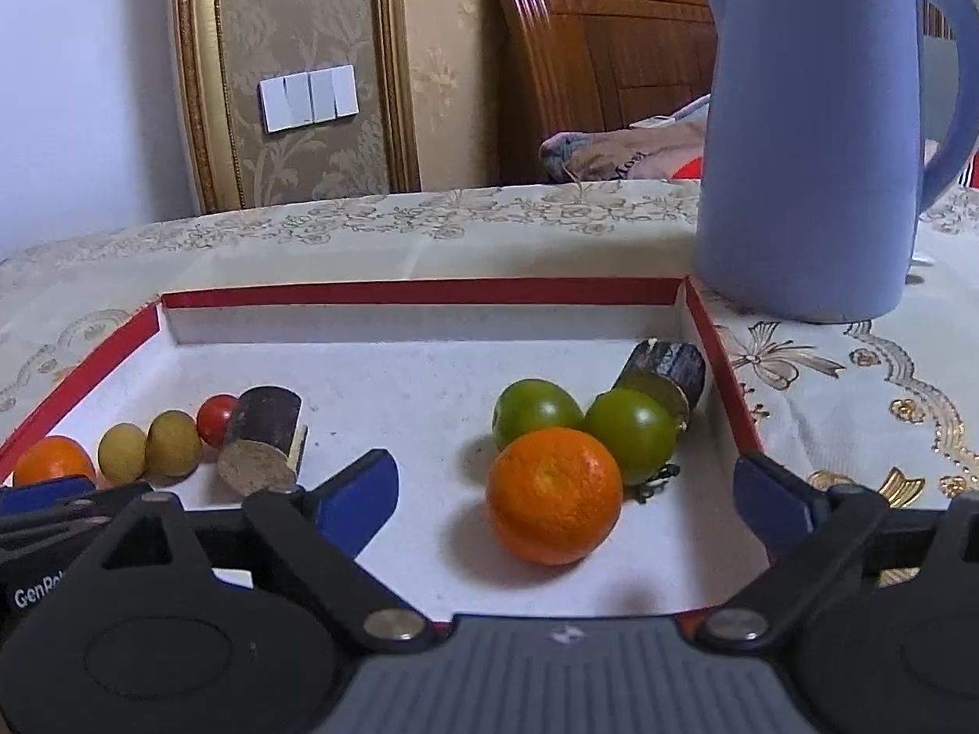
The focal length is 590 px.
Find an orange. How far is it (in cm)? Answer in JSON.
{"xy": [553, 488], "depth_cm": 17.0}
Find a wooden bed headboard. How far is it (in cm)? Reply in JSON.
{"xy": [601, 46], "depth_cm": 124.4}
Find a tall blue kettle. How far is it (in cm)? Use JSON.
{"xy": [818, 184], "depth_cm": 30.2}
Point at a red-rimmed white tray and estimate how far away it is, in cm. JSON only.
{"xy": [406, 367], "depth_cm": 28.7}
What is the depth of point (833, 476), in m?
0.210
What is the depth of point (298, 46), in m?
0.835
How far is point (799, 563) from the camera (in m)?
0.068
